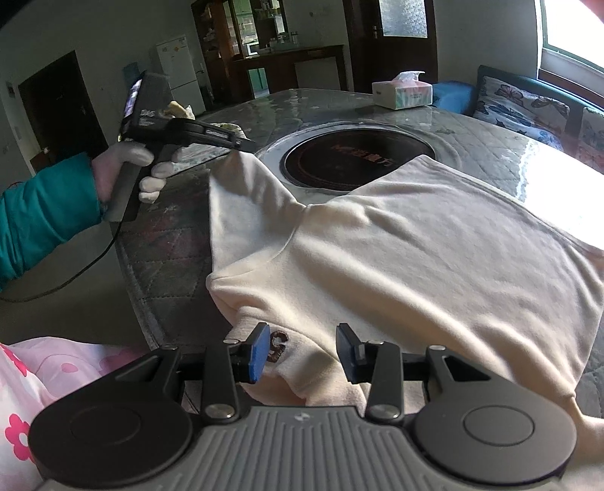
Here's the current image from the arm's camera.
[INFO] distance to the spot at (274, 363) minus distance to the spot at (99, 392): 0.109 meters.
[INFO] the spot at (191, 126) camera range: 0.263 meters.
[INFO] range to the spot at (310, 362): 0.158 meters.
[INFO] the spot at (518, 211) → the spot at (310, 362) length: 0.276 meters.
